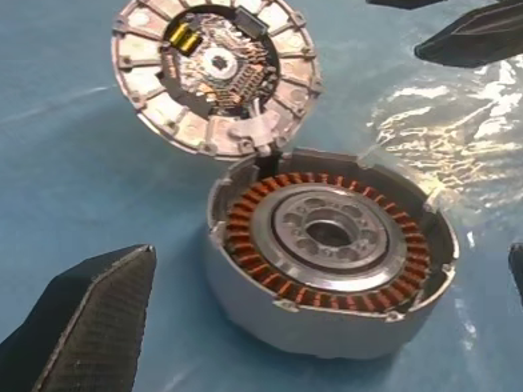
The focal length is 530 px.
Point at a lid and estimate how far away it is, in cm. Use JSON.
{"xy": [214, 56], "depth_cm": 23.1}
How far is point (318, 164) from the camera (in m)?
0.23
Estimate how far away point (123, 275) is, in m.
0.09
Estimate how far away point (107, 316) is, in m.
0.08
